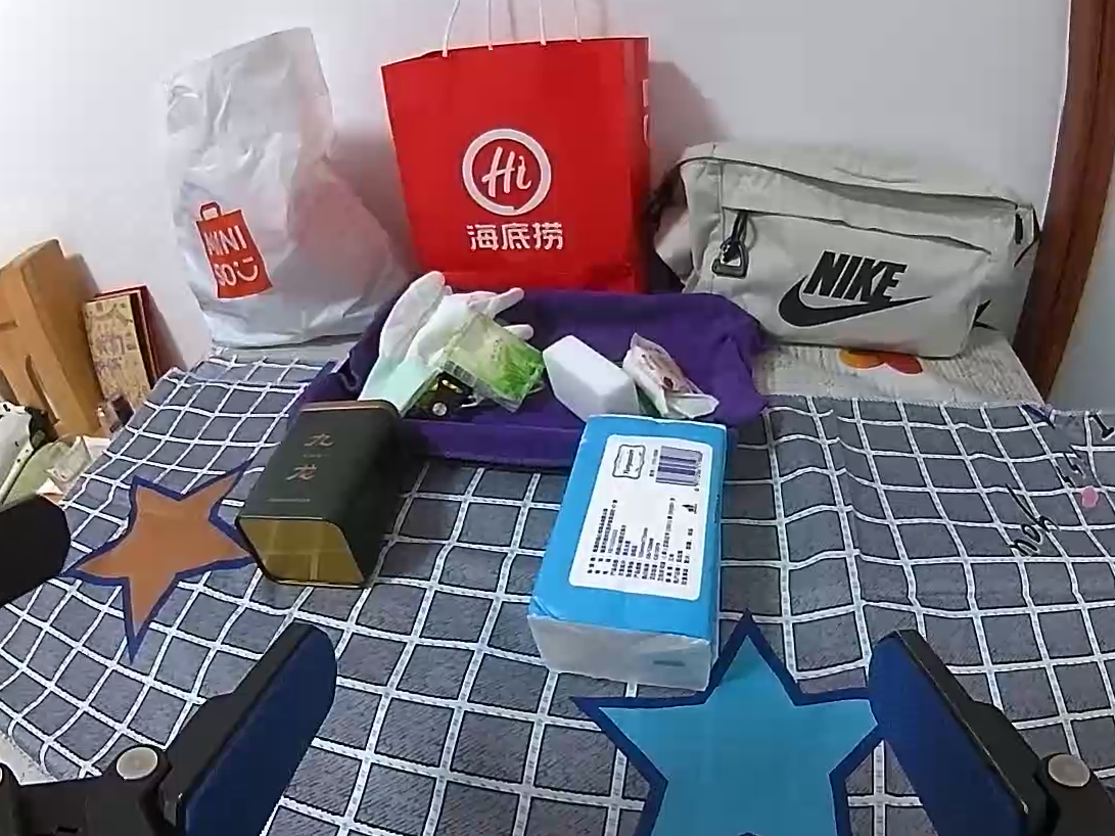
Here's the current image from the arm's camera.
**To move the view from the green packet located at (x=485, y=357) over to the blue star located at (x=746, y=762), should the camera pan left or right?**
right

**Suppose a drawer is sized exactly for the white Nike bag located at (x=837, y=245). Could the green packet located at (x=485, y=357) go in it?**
yes

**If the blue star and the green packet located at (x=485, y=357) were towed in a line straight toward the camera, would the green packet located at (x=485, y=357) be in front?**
no

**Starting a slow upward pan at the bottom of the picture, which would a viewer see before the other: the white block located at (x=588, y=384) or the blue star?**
the blue star

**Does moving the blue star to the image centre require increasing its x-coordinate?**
no

